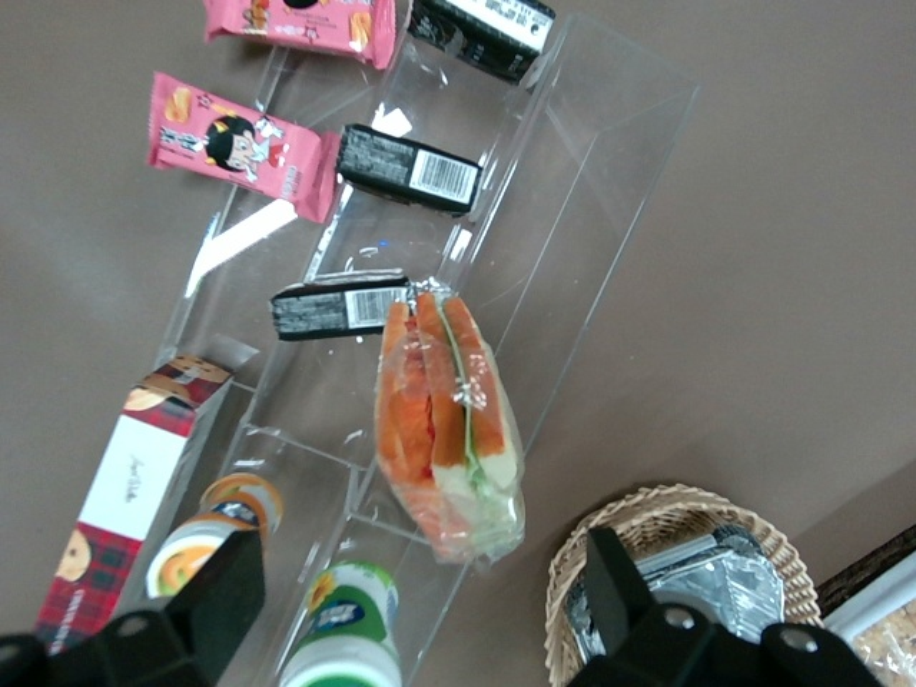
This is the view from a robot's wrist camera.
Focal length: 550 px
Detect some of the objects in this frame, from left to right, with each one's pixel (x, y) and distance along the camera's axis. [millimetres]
red plaid cookie box: [155, 425]; 325 mm
pink snack packet: [195, 129]; 338 mm
orange white bottle: [238, 501]; 326 mm
black snack package: [342, 304]; 293 mm
green white bottle: [347, 641]; 244 mm
black snack package: [388, 166]; 282 mm
wrapped sandwich: [448, 448]; 202 mm
black snack package: [501, 39]; 279 mm
clear plastic organizer: [571, 156]; 431 mm
wicker basket: [647, 520]; 440 mm
silver foil packet: [726, 576]; 425 mm

